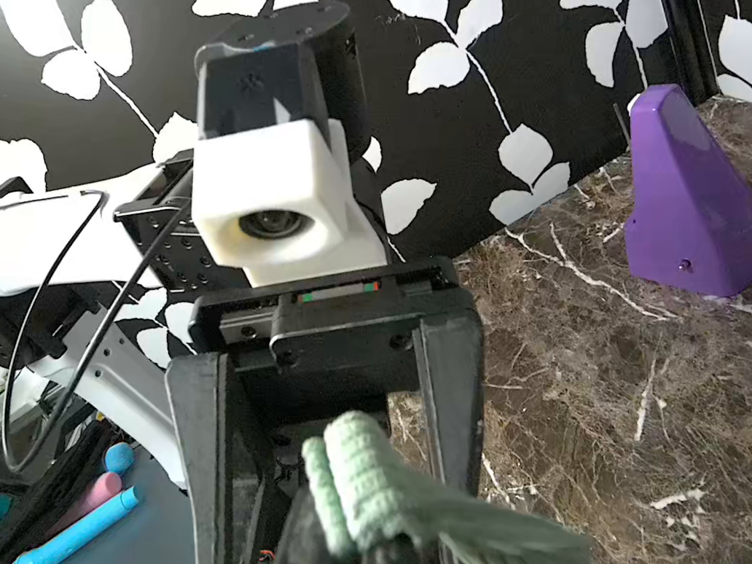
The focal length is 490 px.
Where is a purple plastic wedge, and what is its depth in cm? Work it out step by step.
Location: (694, 231)
Endpoints: (695, 291), (703, 123)
Size in the image = √((703 - 695)² + (291 - 123)²) = 168 px
Actual size ≈ 16.1 cm
Depth = focal length × actual size / size in the image = 490 × 16.1 / 168 = 47.0 cm
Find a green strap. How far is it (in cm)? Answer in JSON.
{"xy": [382, 495], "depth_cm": 8.9}
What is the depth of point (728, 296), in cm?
48.4
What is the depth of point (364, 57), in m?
0.686
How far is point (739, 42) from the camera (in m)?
0.640
